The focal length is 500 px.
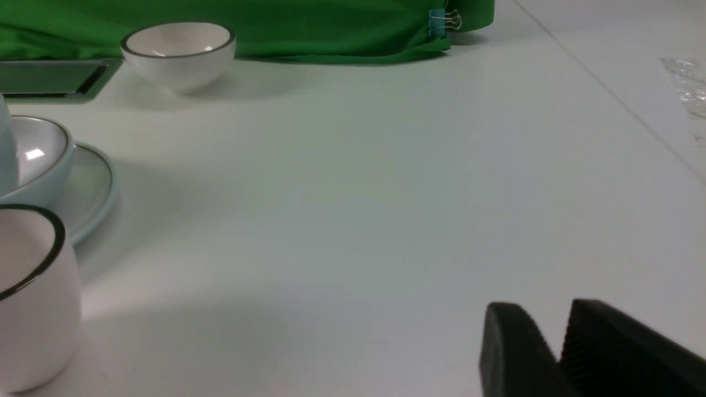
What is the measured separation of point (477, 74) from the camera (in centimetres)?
59.9

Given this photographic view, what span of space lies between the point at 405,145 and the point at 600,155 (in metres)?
0.18

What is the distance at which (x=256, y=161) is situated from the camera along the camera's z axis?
1.428 feet

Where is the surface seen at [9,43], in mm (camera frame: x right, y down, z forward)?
(-415, -192, 585)

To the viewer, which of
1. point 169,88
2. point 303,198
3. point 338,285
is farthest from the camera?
point 169,88

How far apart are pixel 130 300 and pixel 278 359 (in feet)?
0.34

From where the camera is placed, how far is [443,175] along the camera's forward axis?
42.3cm

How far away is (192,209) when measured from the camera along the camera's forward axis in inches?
14.93

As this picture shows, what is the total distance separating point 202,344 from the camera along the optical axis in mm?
281

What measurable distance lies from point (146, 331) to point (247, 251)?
8.2cm

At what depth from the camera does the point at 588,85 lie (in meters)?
0.58

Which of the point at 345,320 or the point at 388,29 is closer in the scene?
the point at 345,320

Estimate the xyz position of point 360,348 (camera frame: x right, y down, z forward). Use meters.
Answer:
(-0.002, 0.079, 0.280)

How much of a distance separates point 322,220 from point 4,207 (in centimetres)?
19.3

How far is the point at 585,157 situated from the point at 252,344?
33.3 cm

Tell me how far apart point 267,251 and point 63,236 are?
0.13 m

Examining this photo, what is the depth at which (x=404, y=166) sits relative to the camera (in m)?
0.43

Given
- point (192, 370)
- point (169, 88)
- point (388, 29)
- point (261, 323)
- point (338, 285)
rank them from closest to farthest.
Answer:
point (192, 370), point (261, 323), point (338, 285), point (169, 88), point (388, 29)

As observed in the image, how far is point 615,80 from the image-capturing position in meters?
0.59

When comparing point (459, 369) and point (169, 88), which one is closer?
point (459, 369)

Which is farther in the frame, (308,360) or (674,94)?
(674,94)

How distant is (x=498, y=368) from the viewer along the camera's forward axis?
88 millimetres

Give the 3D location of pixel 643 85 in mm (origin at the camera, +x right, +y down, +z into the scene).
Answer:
(323, -141, 581)
